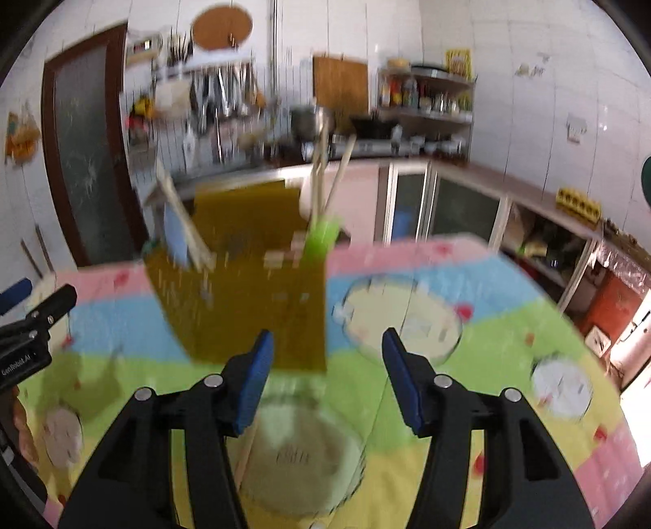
* **depth at the spot at <216, 129>:** 44.7 in
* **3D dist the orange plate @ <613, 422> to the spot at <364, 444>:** Not visible
* **yellow utensil holder (x, y):** <244, 293>
